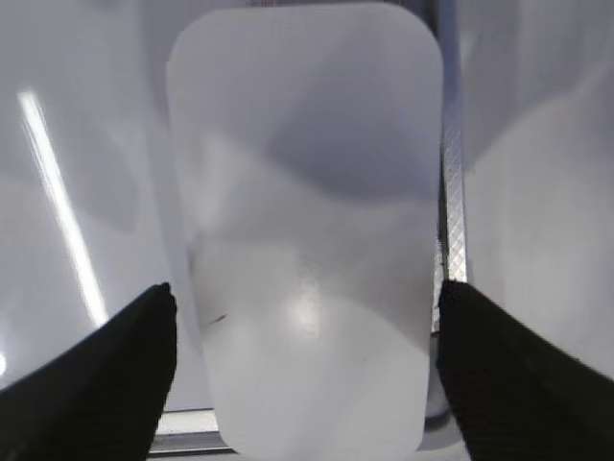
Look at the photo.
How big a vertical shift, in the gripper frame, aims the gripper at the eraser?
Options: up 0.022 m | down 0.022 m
up 0.022 m
